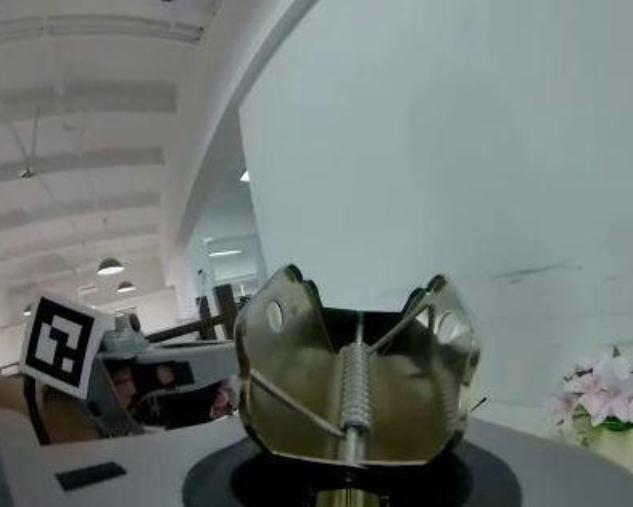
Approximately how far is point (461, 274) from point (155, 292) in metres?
7.144

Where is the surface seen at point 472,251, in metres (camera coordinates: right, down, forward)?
(0.309, -0.009, 0.423)

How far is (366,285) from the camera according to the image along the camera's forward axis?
0.667 m

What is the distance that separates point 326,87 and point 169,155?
131.01 inches

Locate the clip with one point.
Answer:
(353, 362)

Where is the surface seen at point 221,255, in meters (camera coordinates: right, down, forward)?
(-1.932, 0.013, 4.900)

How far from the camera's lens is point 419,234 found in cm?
51.9

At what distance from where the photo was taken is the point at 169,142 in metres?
3.099

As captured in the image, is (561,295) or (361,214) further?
(361,214)

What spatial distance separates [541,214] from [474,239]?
0.136m

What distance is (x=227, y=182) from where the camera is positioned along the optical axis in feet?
13.082

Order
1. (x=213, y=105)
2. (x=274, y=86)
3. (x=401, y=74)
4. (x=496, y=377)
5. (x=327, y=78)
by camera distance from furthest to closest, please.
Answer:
(x=213, y=105) > (x=274, y=86) > (x=327, y=78) > (x=401, y=74) > (x=496, y=377)

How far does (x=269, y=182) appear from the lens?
1048 millimetres

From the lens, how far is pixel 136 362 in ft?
0.496

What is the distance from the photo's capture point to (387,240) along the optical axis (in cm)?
59.3

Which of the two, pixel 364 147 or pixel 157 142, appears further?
pixel 157 142

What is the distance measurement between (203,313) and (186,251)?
173.6cm

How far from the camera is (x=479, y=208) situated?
40.5 centimetres
